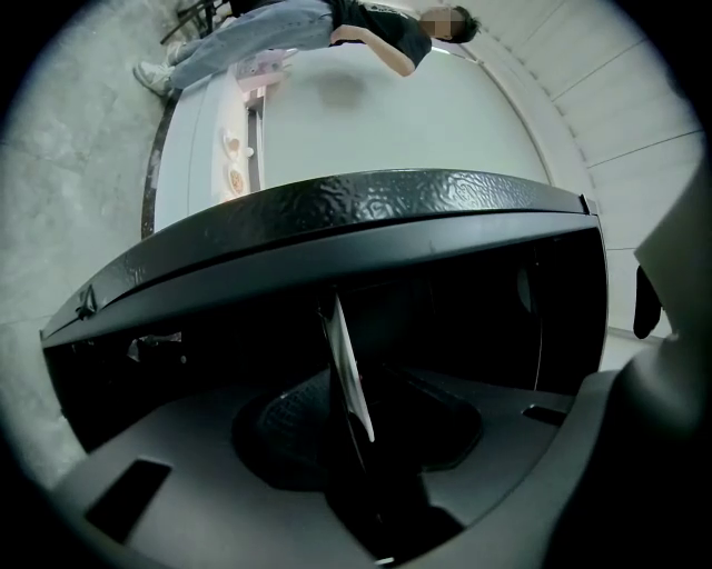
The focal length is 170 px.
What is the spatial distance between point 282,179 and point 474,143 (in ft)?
3.800

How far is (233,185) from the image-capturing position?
0.532 m

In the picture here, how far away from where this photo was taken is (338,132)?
67.9 centimetres

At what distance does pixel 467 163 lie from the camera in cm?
73.0

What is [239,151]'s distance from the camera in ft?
1.861

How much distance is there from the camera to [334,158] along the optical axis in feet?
2.251

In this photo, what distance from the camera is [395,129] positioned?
699mm

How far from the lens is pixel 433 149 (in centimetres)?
71.6

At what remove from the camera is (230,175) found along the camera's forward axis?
51.1cm

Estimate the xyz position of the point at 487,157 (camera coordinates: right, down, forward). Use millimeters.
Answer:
(834, -789, 743)

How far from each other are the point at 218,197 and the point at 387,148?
2.570 ft

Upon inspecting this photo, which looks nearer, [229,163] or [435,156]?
[229,163]

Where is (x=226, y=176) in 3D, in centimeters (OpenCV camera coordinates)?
(-49.2, -40.4, 48.1)

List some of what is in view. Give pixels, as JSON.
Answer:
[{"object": "black fridge", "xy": [367, 206]}]

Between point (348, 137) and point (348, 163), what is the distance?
17.0cm

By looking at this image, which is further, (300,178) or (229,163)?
(300,178)

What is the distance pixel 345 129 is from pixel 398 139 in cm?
28.0
